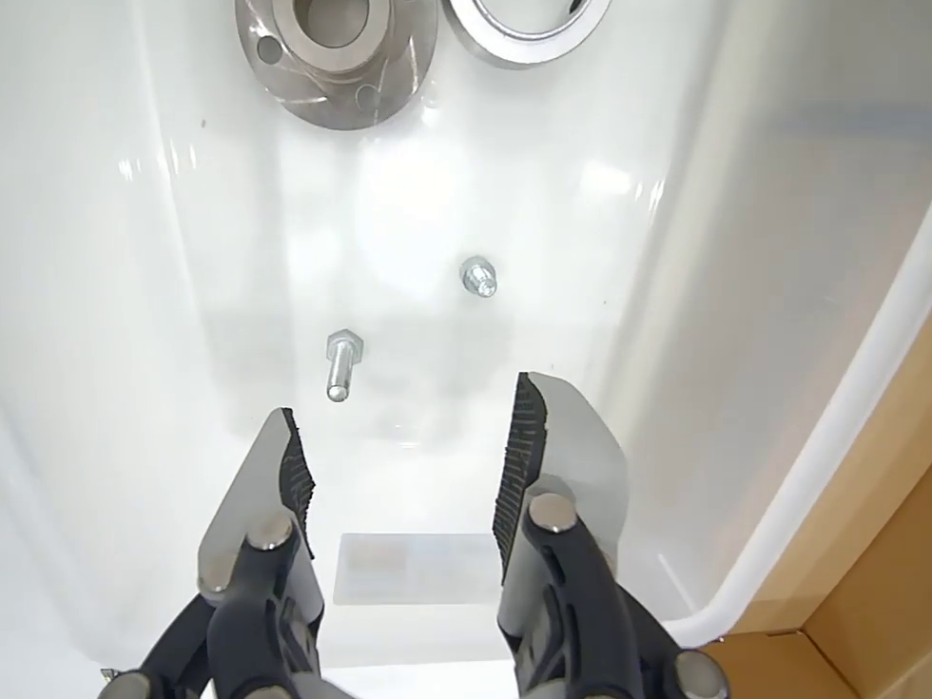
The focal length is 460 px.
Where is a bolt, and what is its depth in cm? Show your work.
Pixel: (343, 350)
Opposite edges: (345, 329), (345, 399)
Span in the image = 399 - 329 = 70 px
True span ≈ 2.9 cm
Depth = focal length × true span / span in the image = 460 × 2.9 / 70 = 19.1 cm
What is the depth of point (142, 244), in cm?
15.9
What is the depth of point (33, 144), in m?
0.095
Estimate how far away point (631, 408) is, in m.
0.197
